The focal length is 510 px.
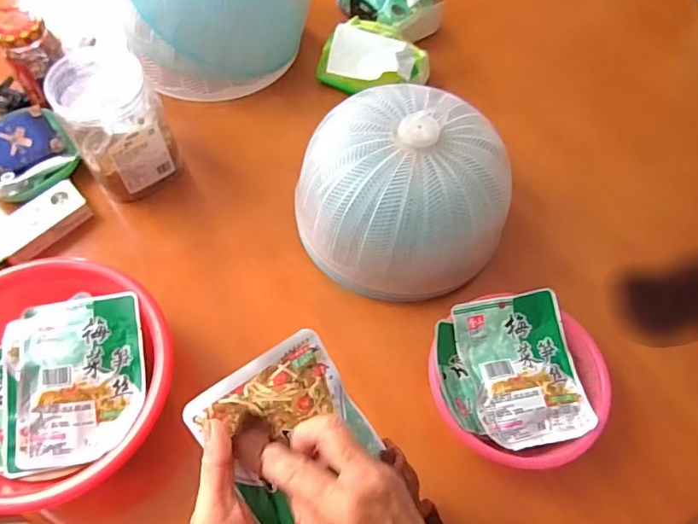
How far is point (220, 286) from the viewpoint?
584 mm

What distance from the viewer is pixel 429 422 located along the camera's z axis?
0.508 metres

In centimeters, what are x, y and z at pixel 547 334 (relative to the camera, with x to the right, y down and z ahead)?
(20.2, 7.6, 52.1)

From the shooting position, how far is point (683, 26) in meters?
0.796

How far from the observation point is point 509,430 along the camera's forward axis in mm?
480

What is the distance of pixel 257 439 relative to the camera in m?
0.329

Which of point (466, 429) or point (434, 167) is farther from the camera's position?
point (434, 167)

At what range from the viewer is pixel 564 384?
499mm

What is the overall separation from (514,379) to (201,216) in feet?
1.336

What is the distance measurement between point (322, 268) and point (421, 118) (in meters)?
0.191

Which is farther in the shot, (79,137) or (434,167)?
(79,137)

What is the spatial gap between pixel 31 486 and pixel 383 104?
1.644 ft

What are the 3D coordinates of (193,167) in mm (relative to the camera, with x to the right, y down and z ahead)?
(-201, -120, 662)

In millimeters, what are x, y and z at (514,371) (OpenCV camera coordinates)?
(163, 109, 499)

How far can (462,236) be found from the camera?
521mm

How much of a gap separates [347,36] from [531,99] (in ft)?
0.900

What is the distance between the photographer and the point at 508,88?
756mm

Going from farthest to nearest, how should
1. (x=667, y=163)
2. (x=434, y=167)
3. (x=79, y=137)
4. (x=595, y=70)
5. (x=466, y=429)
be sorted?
1. (x=595, y=70)
2. (x=667, y=163)
3. (x=79, y=137)
4. (x=434, y=167)
5. (x=466, y=429)

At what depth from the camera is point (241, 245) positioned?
608 mm

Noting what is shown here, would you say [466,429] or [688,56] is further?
[688,56]

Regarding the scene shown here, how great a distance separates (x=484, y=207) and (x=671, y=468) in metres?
0.324

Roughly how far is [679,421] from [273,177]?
53.2 cm

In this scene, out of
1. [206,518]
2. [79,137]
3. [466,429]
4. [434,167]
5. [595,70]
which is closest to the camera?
[206,518]
